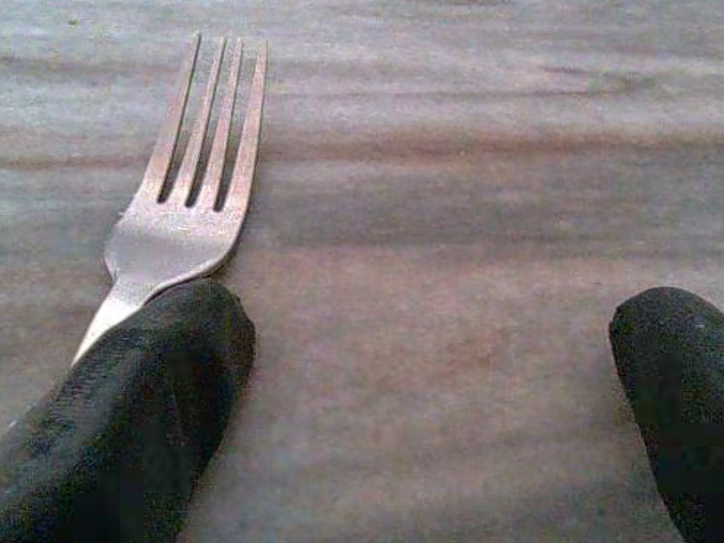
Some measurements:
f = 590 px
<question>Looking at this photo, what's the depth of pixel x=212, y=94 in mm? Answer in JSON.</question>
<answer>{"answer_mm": 137}</answer>
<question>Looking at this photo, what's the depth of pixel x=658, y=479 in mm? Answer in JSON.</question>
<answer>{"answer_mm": 86}</answer>
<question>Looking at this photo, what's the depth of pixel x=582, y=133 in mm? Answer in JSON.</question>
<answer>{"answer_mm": 140}</answer>
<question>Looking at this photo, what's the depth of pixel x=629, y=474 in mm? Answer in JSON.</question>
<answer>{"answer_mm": 88}</answer>
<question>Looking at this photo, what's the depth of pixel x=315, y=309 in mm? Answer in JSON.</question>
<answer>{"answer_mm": 104}</answer>
